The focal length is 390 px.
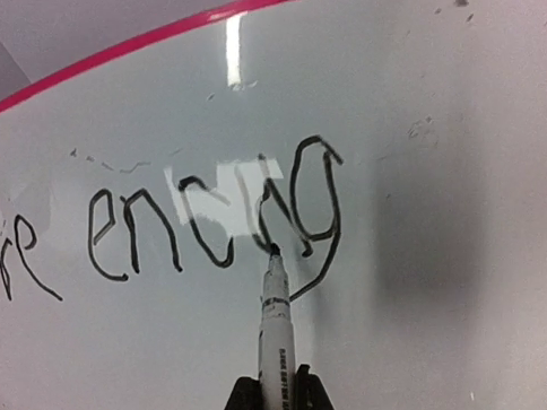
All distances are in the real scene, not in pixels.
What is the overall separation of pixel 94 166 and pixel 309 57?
10.8cm

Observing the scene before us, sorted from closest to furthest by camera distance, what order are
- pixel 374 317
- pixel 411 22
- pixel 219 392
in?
1. pixel 411 22
2. pixel 374 317
3. pixel 219 392

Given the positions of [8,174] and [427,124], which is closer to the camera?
[427,124]

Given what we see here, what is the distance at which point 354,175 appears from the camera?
0.149 meters

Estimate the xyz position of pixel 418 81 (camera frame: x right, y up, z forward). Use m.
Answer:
(0.055, 0.047, 0.136)

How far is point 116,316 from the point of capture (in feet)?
0.611

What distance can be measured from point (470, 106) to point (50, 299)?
0.233 meters

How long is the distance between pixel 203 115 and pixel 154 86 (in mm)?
26

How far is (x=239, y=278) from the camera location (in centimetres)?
16.8

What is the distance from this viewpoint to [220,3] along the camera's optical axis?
47.2cm

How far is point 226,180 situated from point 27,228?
122 millimetres

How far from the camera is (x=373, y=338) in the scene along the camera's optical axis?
0.165 meters

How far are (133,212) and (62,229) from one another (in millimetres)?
47

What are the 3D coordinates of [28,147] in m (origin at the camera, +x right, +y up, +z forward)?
(-0.127, 0.029, 0.173)

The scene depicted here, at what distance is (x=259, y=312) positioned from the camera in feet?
0.560

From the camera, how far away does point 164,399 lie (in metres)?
0.195

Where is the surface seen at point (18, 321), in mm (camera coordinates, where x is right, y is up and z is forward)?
(-163, -75, 206)

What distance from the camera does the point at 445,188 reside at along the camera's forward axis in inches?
5.69

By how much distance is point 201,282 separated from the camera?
17.2cm

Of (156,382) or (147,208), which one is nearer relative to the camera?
(147,208)

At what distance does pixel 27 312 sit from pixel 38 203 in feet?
0.248

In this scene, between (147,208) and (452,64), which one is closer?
(452,64)

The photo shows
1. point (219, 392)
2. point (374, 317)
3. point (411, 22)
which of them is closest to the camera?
point (411, 22)
